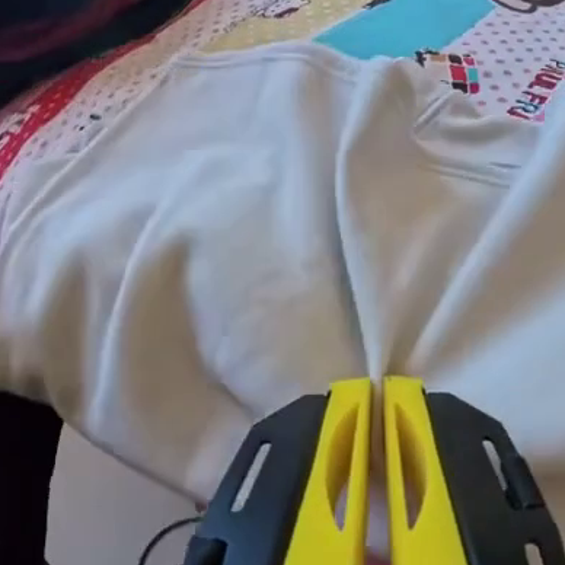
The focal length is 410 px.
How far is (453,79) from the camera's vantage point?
13.42 inches

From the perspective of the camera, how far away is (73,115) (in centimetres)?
44.9

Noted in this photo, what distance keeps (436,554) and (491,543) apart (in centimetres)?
1.1

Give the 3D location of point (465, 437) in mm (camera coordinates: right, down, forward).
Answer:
(43, 35, 84)

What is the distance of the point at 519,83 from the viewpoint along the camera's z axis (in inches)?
12.92

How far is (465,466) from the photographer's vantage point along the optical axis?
7.6 cm

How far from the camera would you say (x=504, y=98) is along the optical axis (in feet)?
1.04

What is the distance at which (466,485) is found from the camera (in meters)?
0.07

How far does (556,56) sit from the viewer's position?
1.160 ft

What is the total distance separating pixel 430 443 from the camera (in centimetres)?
8.4

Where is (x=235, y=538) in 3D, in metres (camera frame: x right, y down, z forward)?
(-0.011, 0.047, 0.068)

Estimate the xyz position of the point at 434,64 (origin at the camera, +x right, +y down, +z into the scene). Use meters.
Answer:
(0.130, -0.215, 0.355)

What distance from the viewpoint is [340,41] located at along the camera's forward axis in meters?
0.41
